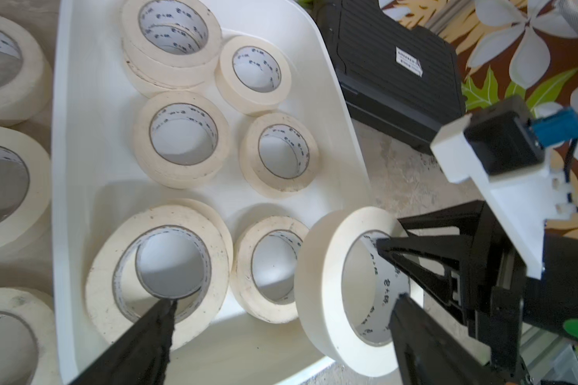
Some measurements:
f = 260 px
tool tip to the roll seen at [112, 260] along axis	4 in
side offset the roll seen at [112, 260]	left by 6 in
